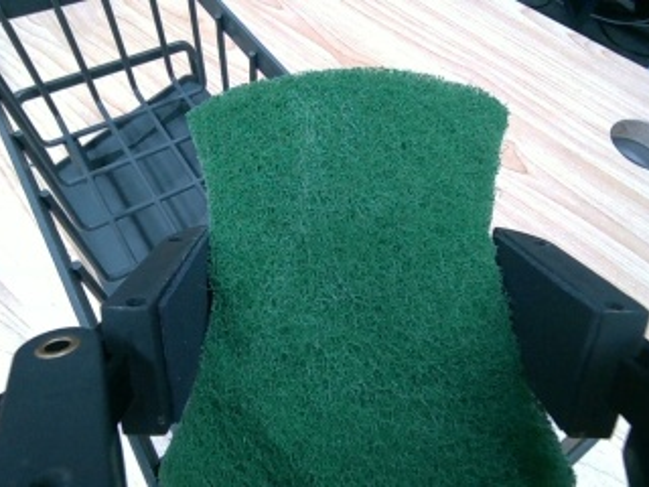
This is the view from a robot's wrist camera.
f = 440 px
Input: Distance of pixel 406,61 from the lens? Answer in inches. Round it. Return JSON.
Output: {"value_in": 13}
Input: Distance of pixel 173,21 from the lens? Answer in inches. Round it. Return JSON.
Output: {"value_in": 13}
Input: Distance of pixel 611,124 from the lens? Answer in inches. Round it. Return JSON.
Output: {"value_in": 12}
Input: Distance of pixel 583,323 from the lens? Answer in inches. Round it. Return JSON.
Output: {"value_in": 3}
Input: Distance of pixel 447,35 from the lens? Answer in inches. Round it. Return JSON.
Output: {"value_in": 14}
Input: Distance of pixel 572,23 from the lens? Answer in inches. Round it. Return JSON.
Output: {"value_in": 52}
